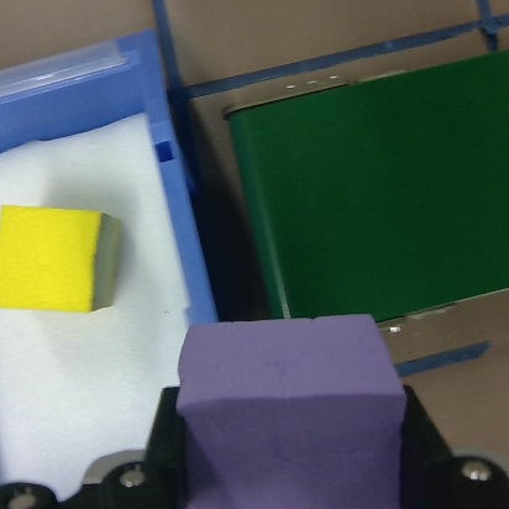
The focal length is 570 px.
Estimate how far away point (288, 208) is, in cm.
35.7
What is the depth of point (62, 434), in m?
0.379
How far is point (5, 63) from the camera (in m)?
0.442
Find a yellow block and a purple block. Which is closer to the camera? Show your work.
Yellow block: at (46, 248), depth ≈ 33.1 cm
Purple block: at (290, 404), depth ≈ 13.0 cm
Comparison: 13.0 < 33.1
Closer: purple block
